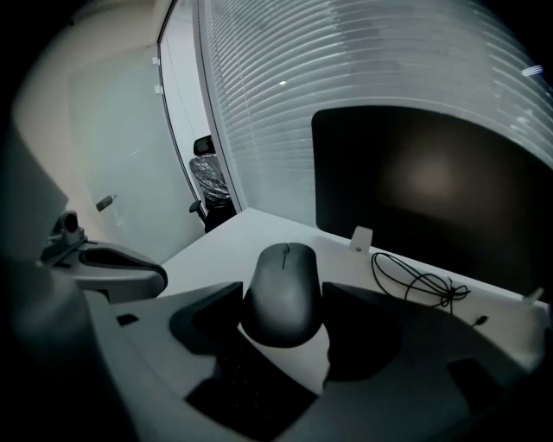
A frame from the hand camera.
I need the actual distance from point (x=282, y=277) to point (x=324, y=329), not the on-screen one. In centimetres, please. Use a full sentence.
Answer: Measured point to point, point (x=282, y=277) and point (x=324, y=329) are 13.6 cm apart.
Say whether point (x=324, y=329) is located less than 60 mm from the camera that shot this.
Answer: No.
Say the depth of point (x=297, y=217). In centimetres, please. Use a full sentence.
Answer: Along the camera's viewing axis, point (x=297, y=217) is 37.2 cm out.
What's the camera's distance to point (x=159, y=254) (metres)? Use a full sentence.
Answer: Measured from the camera, point (x=159, y=254) is 1.090 m away.
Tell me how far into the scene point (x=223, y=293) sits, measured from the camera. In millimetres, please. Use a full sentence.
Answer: The distance between the lens and point (x=223, y=293) is 69 mm.
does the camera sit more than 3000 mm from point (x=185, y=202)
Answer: No.
